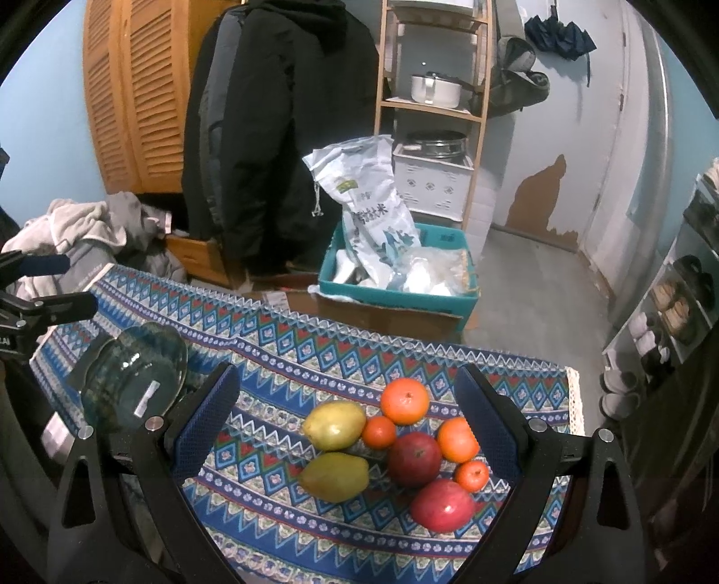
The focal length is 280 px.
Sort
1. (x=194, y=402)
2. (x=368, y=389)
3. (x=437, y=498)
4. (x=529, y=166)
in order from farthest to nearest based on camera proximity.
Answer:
(x=529, y=166)
(x=368, y=389)
(x=437, y=498)
(x=194, y=402)

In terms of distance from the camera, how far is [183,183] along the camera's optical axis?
2.218 feet

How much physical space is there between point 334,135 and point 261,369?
21.25 inches

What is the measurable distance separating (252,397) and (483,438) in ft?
1.174

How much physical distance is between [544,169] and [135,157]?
197.1 centimetres

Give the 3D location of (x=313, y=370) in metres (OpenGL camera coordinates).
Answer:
(-0.052, -0.123, -0.416)

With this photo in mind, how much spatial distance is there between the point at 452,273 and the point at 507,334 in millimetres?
567

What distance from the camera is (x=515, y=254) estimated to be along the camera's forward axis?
131.8 centimetres

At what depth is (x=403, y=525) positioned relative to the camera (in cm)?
24.5

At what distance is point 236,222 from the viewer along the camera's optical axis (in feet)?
2.112

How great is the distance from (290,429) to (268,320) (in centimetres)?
18.7

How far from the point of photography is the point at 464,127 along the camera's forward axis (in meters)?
0.806

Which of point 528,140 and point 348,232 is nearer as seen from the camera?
point 348,232

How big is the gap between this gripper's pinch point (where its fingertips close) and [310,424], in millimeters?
220

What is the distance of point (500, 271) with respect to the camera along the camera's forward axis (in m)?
1.207

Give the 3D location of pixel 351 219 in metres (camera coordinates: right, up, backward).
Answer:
(0.008, 0.157, -0.603)

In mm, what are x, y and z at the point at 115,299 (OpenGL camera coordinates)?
(-572, -22, -507)

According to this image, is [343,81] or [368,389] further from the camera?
[343,81]

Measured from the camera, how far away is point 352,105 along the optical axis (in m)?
0.608

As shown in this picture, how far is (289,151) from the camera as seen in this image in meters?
0.601

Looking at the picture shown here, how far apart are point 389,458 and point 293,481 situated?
0.127 m

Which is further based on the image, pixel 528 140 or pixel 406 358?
pixel 528 140

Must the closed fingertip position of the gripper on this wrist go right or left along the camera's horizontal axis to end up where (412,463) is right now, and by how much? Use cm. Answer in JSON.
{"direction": "right", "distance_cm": 7.4}

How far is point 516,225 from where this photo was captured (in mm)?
1441

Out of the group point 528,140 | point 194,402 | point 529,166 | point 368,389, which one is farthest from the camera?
point 529,166

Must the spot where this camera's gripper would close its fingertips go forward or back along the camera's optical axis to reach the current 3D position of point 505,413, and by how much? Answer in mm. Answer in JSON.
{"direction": "back", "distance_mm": 57}

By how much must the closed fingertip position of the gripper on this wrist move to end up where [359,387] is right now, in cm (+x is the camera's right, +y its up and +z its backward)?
(1.6, -10.8, -26.9)
